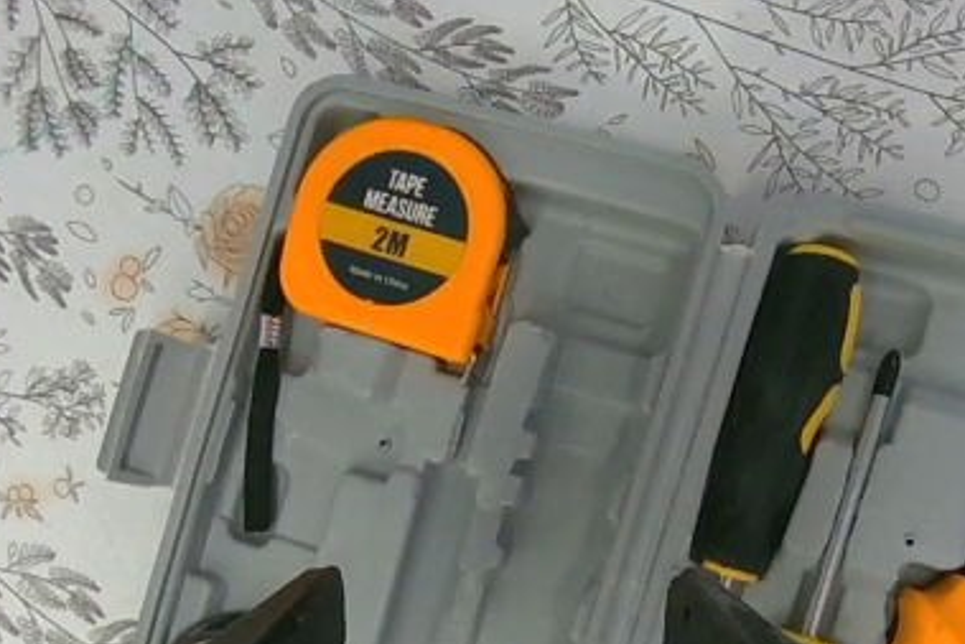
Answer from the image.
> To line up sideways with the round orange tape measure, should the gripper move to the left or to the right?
Left.
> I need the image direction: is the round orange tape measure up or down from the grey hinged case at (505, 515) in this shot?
Up.
